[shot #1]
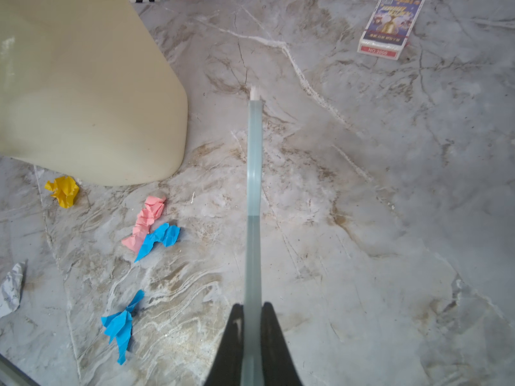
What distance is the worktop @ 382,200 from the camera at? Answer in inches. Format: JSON {"answer_in": 10.8}
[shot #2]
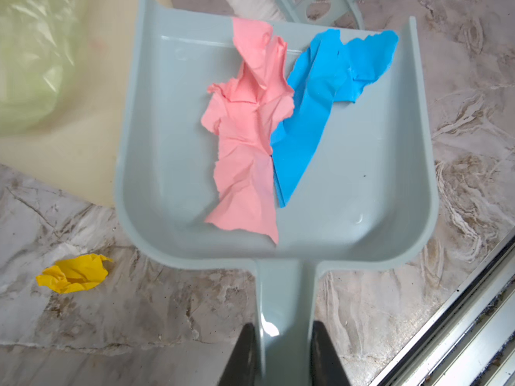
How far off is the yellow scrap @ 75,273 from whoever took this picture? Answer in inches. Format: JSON {"answer_in": 11.8}
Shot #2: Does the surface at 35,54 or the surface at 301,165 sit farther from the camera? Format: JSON {"answer": "surface at 35,54"}
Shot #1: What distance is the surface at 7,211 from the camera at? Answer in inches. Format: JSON {"answer_in": 16.8}
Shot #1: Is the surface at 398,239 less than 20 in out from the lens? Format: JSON {"answer": true}
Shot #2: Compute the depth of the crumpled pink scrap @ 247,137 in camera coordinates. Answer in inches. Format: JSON {"answer_in": 4.8}
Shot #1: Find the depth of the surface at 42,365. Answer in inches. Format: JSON {"answer_in": 12.6}
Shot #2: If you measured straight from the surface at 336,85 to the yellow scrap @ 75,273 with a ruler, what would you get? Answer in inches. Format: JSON {"answer_in": 12.7}
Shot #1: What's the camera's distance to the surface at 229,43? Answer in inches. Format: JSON {"answer_in": 16.1}
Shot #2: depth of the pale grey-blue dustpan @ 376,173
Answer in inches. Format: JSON {"answer_in": 4.8}
